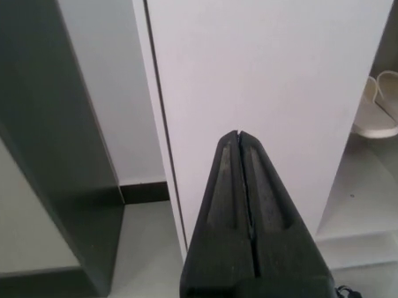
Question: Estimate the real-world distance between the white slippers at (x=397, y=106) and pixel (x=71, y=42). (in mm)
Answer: Approximately 579 millimetres.

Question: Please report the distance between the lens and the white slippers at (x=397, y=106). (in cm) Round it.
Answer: Maybe 46 centimetres.

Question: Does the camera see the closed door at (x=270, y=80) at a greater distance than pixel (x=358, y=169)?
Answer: No

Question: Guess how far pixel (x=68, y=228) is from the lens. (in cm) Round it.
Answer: Depth: 46 centimetres.

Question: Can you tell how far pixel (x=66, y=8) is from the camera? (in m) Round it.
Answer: Maybe 0.50 metres.

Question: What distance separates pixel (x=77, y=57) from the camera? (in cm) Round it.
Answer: Approximately 56 centimetres.

